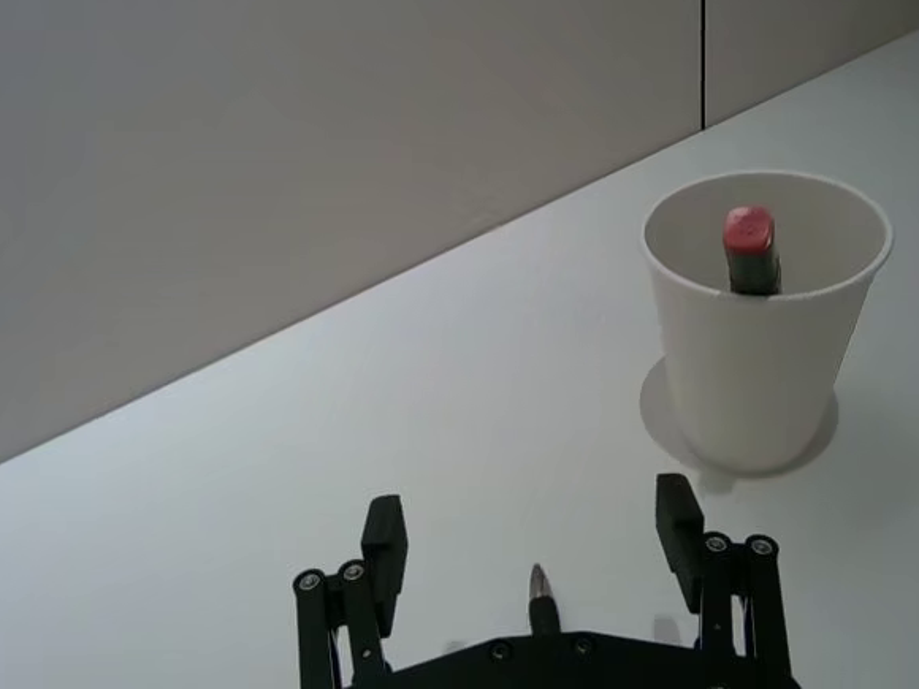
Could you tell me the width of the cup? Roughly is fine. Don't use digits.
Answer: Eight centimetres.
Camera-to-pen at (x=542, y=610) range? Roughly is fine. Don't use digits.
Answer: Twenty-five centimetres.
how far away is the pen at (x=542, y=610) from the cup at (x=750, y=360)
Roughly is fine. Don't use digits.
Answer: Thirteen centimetres.
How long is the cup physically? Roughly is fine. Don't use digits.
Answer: Thirteen centimetres.
